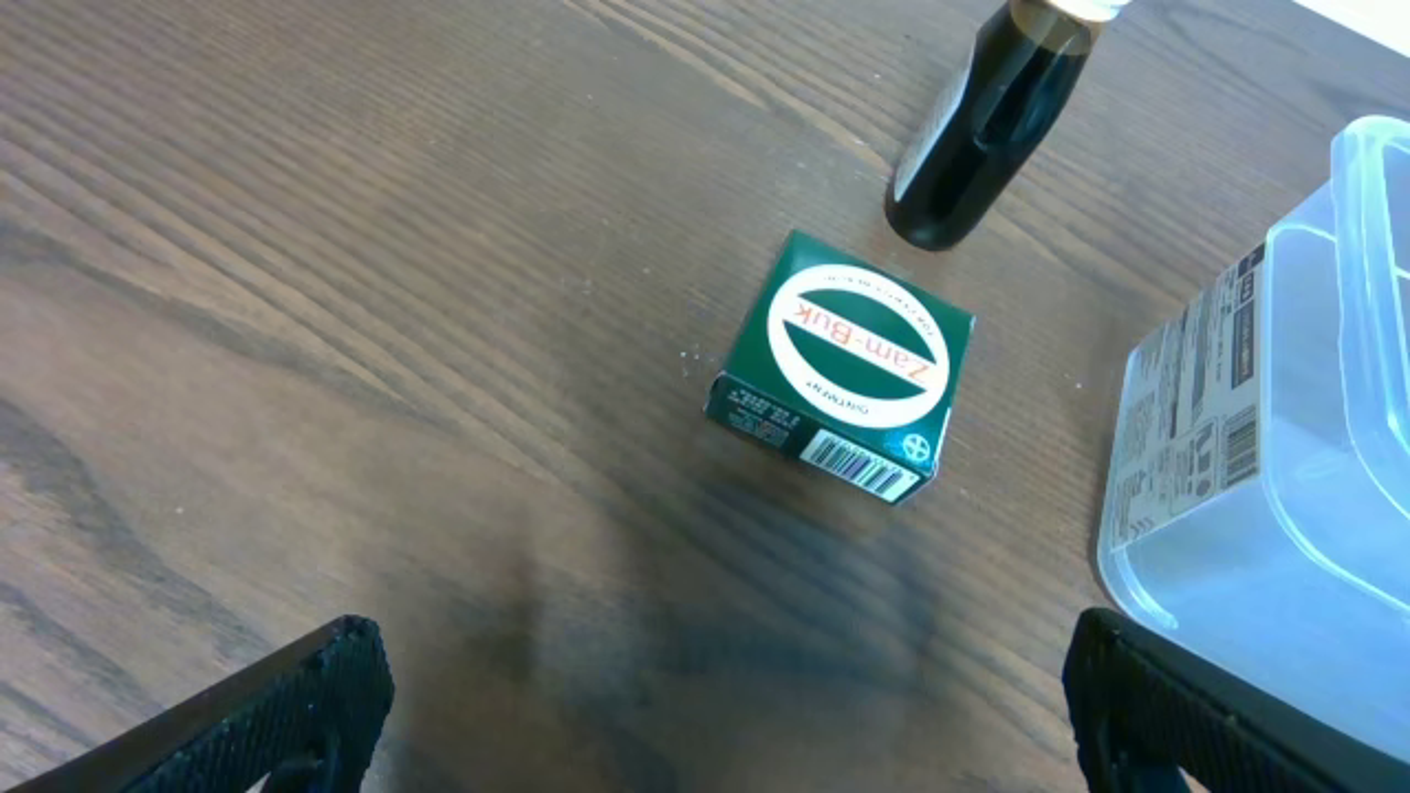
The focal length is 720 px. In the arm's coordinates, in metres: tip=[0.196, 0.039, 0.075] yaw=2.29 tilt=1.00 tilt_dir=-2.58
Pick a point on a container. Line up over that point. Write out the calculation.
Container: pixel (1256, 509)
Where the gripper would land: (617, 722)
Error right in the picture ≈ 0.130 m
Error up in the picture ≈ 0.039 m
Picture right, in the arm's axes = (cos(yaw), sin(yaw)) = (cos(2.29), sin(2.29)) = (-0.659, 0.752)
Picture up, in the arm's axes = (-sin(yaw), cos(yaw)) = (-0.752, -0.659)
Move = error right * picture right + error up * picture up = 0.130 * (-0.659, 0.752) + 0.039 * (-0.752, -0.659) = (-0.115, 0.072) m
Target = tip + move = (0.196, 0.039) + (-0.115, 0.072) = (0.081, 0.111) m
Distance to move = sqrt((-0.115)^2 + 0.072^2) = 0.136 m
Already lined up (within 0.02 m)? 0.136 >= 0.02, so no
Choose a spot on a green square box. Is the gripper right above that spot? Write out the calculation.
Green square box: pixel (840, 377)
Where the gripper would land: (617, 722)
Error right in the picture ≈ 0.054 m
Error up in the picture ≈ 0.087 m
Picture right, in the arm's axes = (cos(yaw), sin(yaw)) = (cos(2.29), sin(2.29)) = (-0.659, 0.752)
Picture up, in the arm's axes = (-sin(yaw), cos(yaw)) = (-0.752, -0.659)
Move = error right * picture right + error up * picture up = 0.054 * (-0.659, 0.752) + 0.087 * (-0.752, -0.659) = (-0.101, -0.017) m
Target = tip + move = (0.196, 0.039) + (-0.101, -0.017) = (0.095, 0.022) m
Distance to move = sqrt((-0.101)^2 + (-0.017)^2) = 0.102 m
Lined up (within 0.02 m)? 0.102 >= 0.02, so no
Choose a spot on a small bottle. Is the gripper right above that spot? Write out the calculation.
Small bottle: pixel (1001, 102)
Where the gripper would land: (617, 722)
Error right in the picture ≈ 0.097 m
Error up in the picture ≈ 0.168 m
Picture right, in the arm's axes = (cos(yaw), sin(yaw)) = (cos(2.29), sin(2.29)) = (-0.659, 0.752)
Picture up, in the arm's axes = (-sin(yaw), cos(yaw)) = (-0.752, -0.659)
Move = error right * picture right + error up * picture up = 0.097 * (-0.659, 0.752) + 0.168 * (-0.752, -0.659) = (-0.190, -0.038) m
Target = tip + move = (0.196, 0.039) + (-0.190, -0.038) = (0.006, 0.001) m
Distance to move = sqrt((-0.190)^2 + (-0.038)^2) = 0.194 m
Lined up (within 0.02 m)? 0.194 >= 0.02, so no
